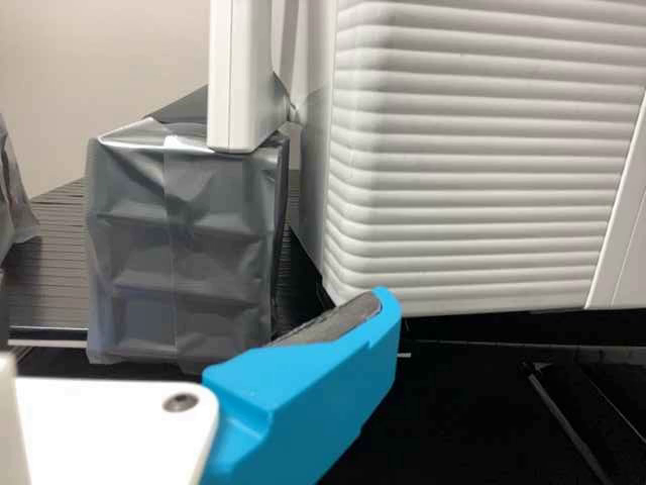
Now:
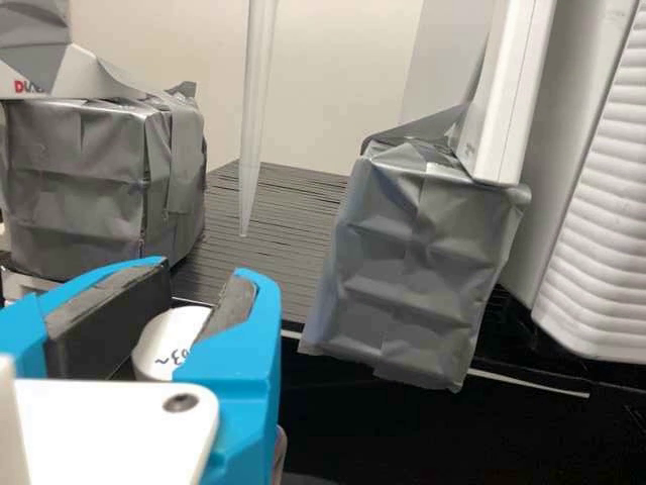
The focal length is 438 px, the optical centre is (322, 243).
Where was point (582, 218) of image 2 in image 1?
[334, 176]
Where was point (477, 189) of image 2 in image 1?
[223, 159]
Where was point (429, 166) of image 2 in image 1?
[168, 139]
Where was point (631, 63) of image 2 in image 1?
[342, 6]
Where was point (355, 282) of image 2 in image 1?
[126, 277]
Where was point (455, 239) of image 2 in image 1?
[215, 216]
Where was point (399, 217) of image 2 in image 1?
[149, 200]
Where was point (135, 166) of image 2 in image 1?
out of view
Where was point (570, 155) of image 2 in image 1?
[325, 113]
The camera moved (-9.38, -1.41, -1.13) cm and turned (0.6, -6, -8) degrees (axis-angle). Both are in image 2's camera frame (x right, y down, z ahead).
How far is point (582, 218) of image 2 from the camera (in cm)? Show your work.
Same point in image 1: (334, 176)
Lens distortion: small
With the camera's turn undone = (334, 176) rotated by (-0.6, 6, 8) degrees = (389, 186)
Parallax in x = 389 - 582 = -193 px
Pixels from centre = 389 - 322 = 67 px
Depth = (focal length · move right - pixels from centre · move ahead) / parallax = (438 · (-9.38) - 67 · (-1.13)) / (-193) = (-4108.44 - (-75.71)) / (-193) = -4032.73 / (-193) = 20.9 cm
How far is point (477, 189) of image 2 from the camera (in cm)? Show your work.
Same point in image 1: (223, 159)
Lens distortion: small
With the camera's turn undone = (223, 159) rotated by (-0.6, 6, 8) degrees = (282, 156)
Parallax in x = 282 - 477 = -195 px
Pixels from centre = 282 - 322 = -40 px
Depth = (focal length · move right - pixels from centre · move ahead) / parallax = (438 · (-9.38) - (-40) · (-1.13)) / (-195) = (-4108.44 - 45.2) / (-195) = -4153.64 / (-195) = 21.3 cm
